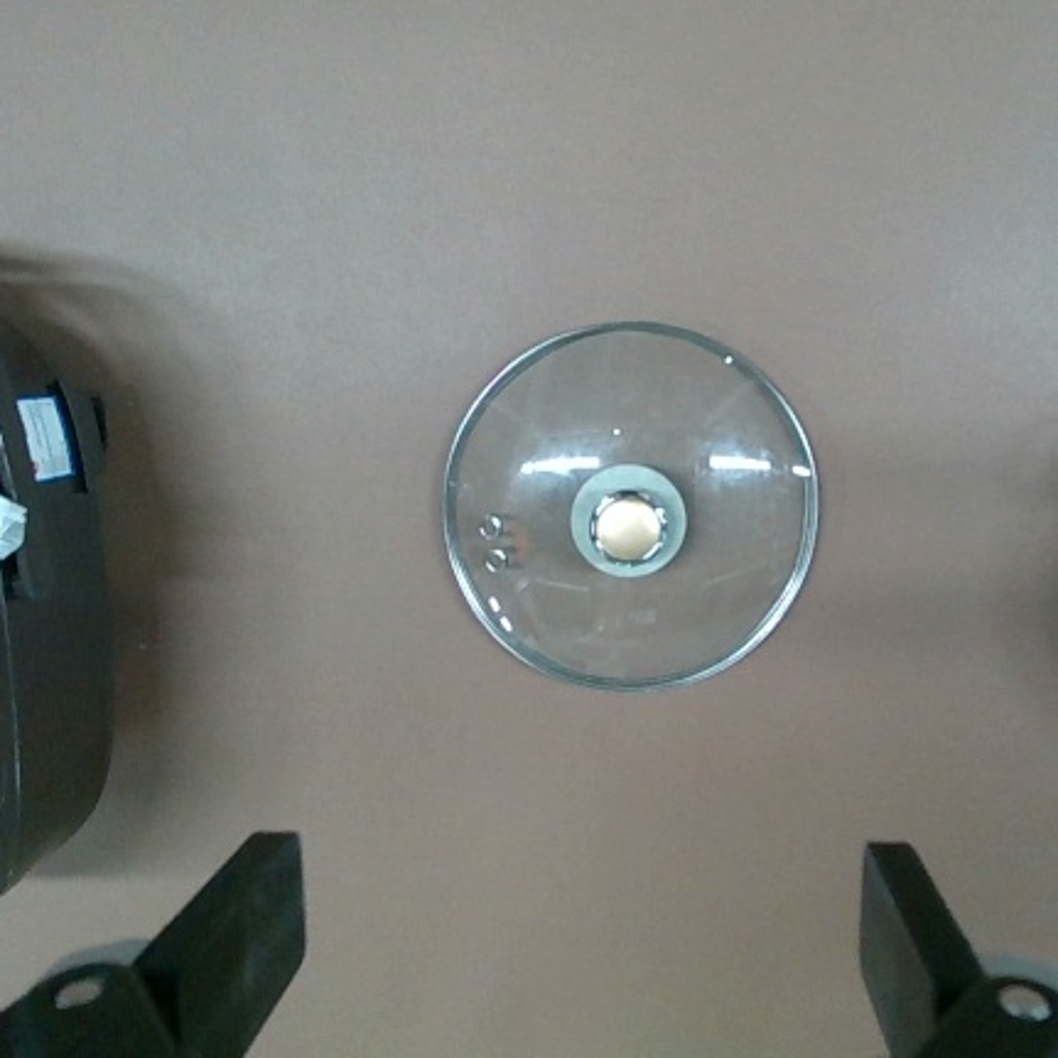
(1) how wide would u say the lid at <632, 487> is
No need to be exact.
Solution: Roughly 9 in
